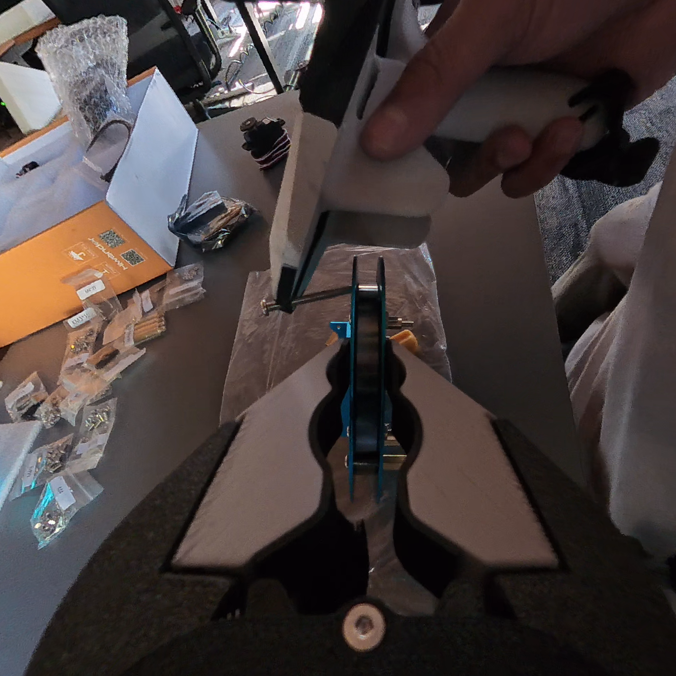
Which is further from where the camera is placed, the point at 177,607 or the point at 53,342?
the point at 53,342

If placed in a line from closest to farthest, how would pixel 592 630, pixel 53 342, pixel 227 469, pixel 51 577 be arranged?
pixel 592 630, pixel 227 469, pixel 51 577, pixel 53 342

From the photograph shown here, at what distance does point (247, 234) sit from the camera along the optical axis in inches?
16.80

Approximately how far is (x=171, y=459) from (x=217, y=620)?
0.265 meters

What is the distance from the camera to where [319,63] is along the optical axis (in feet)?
0.450

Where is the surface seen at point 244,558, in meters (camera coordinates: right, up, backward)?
(-0.015, -0.037, -0.061)

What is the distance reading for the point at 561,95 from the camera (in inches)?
6.32

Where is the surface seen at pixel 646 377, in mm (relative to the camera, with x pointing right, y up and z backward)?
(118, -15, -136)

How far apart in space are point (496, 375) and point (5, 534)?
15.51 inches

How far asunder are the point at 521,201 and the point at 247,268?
25.2cm

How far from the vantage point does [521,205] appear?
0.301m

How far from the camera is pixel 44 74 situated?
2603 millimetres

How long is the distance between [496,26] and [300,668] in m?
0.179

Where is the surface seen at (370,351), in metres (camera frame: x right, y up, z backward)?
(0.012, -0.006, -0.134)

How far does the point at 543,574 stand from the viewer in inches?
2.18

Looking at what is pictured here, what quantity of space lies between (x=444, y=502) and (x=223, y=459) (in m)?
0.047

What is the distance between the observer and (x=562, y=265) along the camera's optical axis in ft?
3.640

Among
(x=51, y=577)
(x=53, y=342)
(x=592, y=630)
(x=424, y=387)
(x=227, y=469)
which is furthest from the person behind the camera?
(x=53, y=342)

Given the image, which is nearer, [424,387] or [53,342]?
[424,387]

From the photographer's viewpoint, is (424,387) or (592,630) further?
(424,387)

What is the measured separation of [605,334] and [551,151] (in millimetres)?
172

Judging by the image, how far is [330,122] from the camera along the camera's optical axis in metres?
0.139

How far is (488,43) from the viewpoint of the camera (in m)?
0.137
